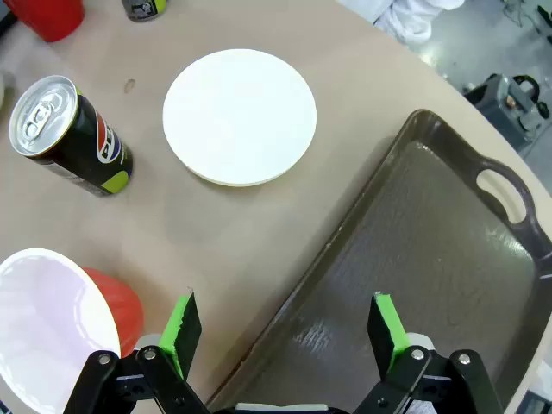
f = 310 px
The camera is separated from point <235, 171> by 21.0 centimetres.
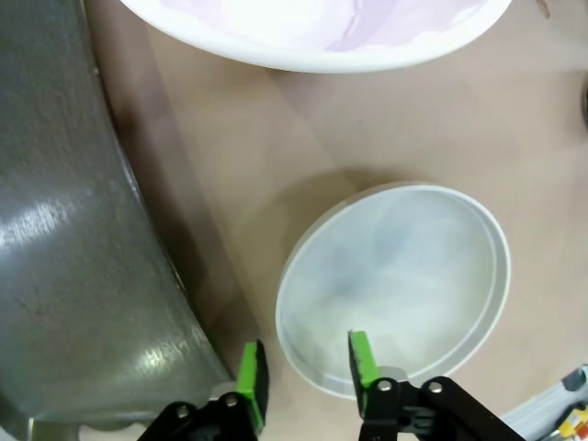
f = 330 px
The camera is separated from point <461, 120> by 15.6 centimetres.
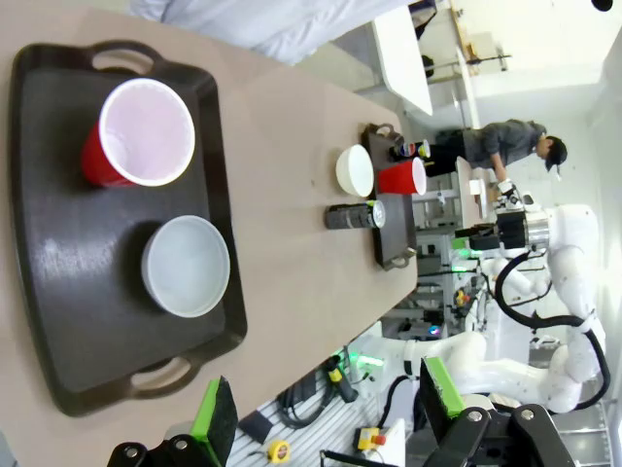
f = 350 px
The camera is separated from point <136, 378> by 35.5 centimetres.
